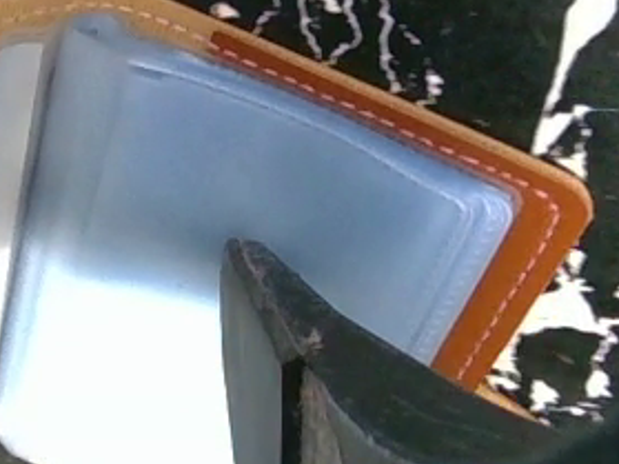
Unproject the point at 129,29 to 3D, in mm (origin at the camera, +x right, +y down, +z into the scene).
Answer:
(-27, -30, 139)

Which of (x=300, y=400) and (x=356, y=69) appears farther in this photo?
(x=356, y=69)

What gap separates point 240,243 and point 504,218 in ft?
0.119

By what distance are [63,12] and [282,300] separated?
5.7 centimetres

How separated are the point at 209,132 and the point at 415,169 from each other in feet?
0.097

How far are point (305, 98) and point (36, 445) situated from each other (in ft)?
0.288

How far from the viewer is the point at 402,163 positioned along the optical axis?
0.453ft

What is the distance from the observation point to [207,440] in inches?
6.86

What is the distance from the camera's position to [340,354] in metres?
0.099

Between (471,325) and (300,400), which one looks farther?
(471,325)

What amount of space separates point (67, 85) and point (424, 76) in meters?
0.052

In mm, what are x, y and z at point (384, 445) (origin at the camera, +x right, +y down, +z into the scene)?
(5, 14, 70)

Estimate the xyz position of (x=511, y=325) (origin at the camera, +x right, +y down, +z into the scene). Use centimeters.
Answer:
(2.8, 1.3, 15.0)

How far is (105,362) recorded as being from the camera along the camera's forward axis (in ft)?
0.550

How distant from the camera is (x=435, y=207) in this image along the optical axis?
140 mm

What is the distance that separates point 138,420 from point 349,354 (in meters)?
0.085

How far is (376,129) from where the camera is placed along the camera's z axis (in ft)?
0.459

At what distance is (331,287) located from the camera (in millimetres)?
150

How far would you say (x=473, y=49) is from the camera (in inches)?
5.27

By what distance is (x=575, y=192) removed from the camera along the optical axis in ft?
0.454
